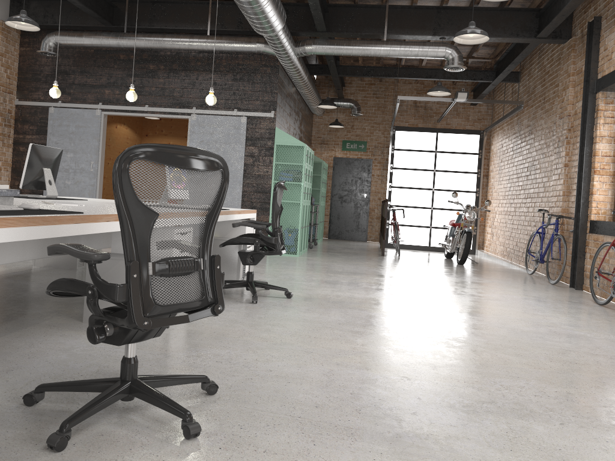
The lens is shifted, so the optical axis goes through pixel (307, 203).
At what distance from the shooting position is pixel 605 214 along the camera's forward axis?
676 centimetres

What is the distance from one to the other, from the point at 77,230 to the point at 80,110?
7.38 m

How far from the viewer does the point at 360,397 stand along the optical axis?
251cm

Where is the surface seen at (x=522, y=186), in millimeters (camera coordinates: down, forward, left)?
(-324, 10029, -4048)

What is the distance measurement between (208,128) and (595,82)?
5.71m

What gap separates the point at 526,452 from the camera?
6.70 feet

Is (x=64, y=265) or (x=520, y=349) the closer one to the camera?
(x=520, y=349)

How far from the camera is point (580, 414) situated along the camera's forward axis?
2484 mm

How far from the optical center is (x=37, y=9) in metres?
8.98

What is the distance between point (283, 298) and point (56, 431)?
3.17 meters

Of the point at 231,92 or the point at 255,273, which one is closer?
the point at 255,273

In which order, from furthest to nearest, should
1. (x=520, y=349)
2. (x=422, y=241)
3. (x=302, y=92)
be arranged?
(x=422, y=241) > (x=302, y=92) > (x=520, y=349)

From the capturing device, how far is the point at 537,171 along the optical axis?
9120 mm

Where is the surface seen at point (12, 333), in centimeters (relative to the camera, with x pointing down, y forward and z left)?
(78, 318, 177)

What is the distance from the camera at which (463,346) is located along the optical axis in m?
3.59

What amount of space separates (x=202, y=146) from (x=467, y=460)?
7.50 meters

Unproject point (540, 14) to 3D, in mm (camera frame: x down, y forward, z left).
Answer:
(-2800, 7881, -3448)

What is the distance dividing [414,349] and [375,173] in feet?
33.7

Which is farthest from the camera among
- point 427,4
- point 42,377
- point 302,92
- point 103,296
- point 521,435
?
point 302,92

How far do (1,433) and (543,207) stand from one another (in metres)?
8.48

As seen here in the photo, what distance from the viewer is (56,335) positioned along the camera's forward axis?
3.21 meters

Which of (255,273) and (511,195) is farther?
(511,195)

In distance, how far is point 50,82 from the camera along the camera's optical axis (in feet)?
30.1
